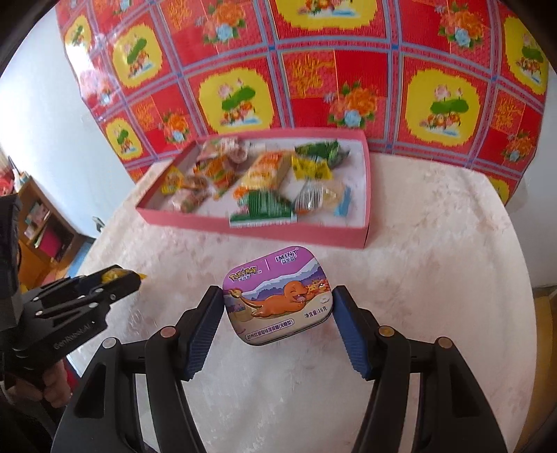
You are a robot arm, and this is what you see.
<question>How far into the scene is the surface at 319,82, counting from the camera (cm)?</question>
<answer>21.3</answer>
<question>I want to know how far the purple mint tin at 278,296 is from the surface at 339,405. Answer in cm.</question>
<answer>9.3</answer>
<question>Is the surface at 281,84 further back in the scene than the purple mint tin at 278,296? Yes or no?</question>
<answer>Yes</answer>
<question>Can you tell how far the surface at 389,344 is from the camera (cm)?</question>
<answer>6.4</answer>
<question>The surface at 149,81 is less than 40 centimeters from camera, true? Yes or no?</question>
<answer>Yes</answer>
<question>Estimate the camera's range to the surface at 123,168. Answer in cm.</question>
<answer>43.2</answer>
